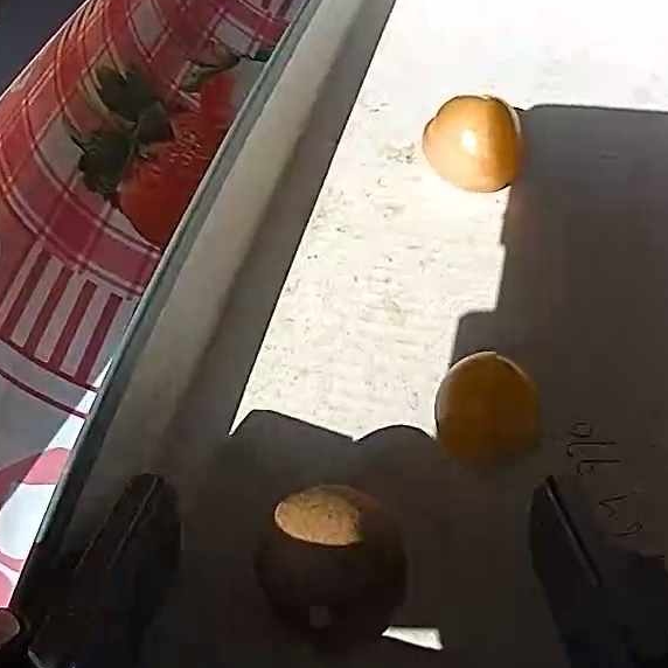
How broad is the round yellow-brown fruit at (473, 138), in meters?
0.025m

